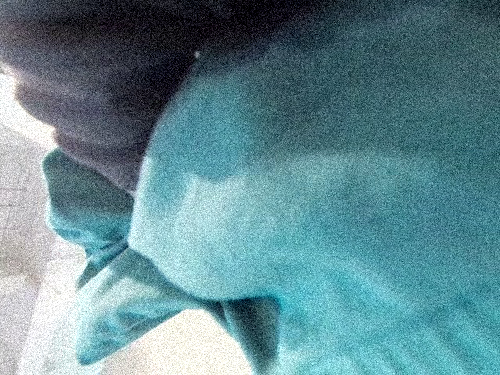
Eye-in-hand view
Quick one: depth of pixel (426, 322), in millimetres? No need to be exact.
Around 46mm.

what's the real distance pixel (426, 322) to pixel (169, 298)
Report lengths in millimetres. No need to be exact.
Just about 71mm.

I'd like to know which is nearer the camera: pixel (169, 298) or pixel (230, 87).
Pixel (230, 87) is nearer.

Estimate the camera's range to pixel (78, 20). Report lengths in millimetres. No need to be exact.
I'd estimate 42mm.

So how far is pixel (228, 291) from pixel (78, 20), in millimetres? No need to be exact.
Best guess: 68mm.

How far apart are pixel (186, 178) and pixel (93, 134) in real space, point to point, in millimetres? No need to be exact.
Around 28mm, point to point.

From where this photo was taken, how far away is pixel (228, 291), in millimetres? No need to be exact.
It's about 70mm away.

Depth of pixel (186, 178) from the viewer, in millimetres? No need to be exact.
About 64mm.

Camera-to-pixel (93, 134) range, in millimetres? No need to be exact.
The depth is 66mm.

